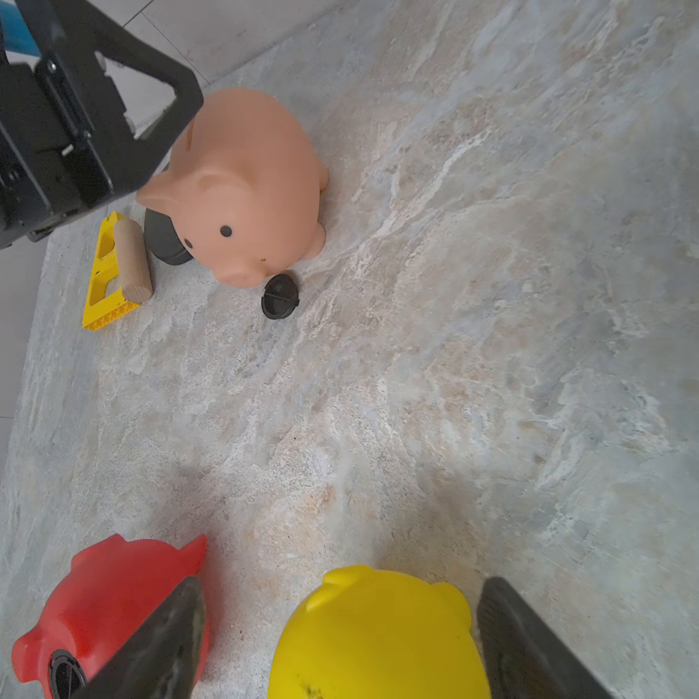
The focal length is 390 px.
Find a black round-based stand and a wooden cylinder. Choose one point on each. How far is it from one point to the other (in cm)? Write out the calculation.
Black round-based stand: at (282, 292), depth ≈ 31.5 cm
Wooden cylinder: at (134, 275), depth ≈ 41.9 cm
Offset across the image ≈ 17.7 cm
Depth offset = 41.9 - 31.5 = 10.4 cm
Total distance = √(offset across the image² + depth offset²) = √(17.7² + 10.4²) = 20.5 cm
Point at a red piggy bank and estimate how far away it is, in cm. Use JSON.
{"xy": [122, 576], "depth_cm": 26.6}
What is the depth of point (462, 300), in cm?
24.6
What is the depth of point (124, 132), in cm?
16.6
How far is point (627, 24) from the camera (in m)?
0.221
